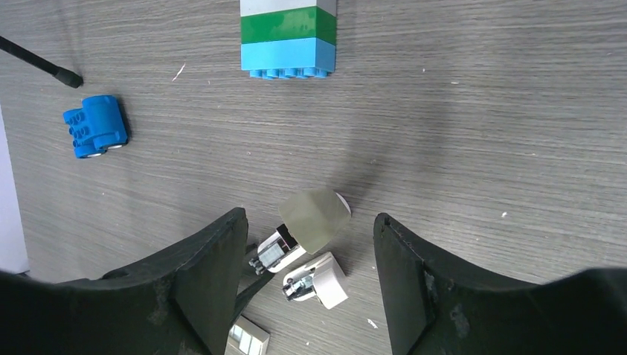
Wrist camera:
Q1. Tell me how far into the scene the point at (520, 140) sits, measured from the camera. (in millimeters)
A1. 194 mm

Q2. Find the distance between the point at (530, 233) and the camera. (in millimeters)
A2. 200 mm

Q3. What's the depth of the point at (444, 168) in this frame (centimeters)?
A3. 21.8 cm

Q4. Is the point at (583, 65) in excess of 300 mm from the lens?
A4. no

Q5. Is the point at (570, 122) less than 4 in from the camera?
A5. no

